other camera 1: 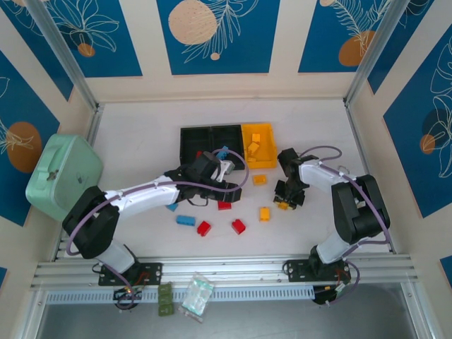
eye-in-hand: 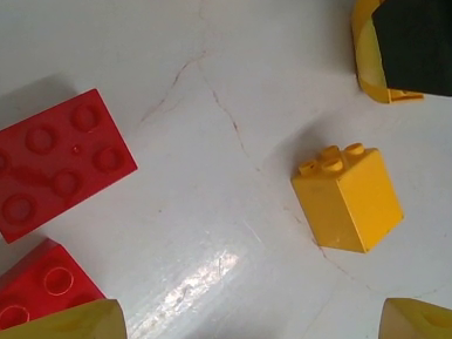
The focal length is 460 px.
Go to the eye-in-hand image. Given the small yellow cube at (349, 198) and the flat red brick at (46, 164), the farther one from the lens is the small yellow cube.
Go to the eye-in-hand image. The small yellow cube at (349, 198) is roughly 0.045 metres across.
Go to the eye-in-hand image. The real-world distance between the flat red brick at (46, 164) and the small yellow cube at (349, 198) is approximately 0.124 metres.
